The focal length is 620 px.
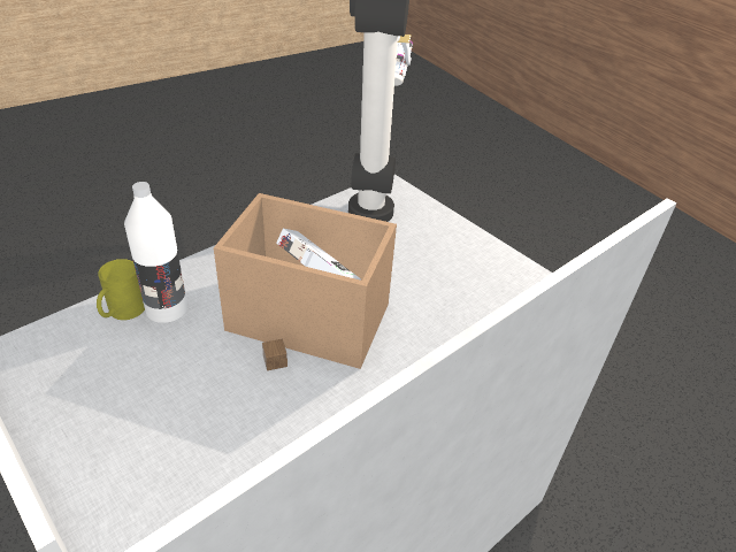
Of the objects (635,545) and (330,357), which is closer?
(330,357)

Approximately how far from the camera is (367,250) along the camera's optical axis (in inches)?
50.90

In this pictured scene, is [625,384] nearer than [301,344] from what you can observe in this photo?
No

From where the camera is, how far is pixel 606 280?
1177mm

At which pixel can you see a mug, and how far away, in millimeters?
(120, 293), 1257 millimeters

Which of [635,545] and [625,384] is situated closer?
[635,545]

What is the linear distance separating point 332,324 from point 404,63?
3.256 feet

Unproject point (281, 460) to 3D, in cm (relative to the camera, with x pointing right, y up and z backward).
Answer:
(-10.3, -21.8, -73.6)

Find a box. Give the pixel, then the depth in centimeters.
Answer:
(311, 253), 122.8 centimeters

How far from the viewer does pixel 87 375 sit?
1.187 m

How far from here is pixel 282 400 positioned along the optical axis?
1.170 m

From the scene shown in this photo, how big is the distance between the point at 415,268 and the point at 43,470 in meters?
0.872

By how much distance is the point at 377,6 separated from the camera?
121.9cm

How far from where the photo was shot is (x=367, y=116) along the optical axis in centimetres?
141.6

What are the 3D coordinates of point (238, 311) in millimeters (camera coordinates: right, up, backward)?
(-260, -70, -1245)

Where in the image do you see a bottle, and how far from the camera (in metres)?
(155,257), 1.193 metres

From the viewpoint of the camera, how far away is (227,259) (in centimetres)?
116.3

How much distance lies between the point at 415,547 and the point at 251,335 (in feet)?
1.807

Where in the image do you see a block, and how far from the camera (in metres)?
(275, 354), 1.201 metres

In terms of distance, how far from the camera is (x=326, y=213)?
126.6 cm

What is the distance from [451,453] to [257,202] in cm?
61.9
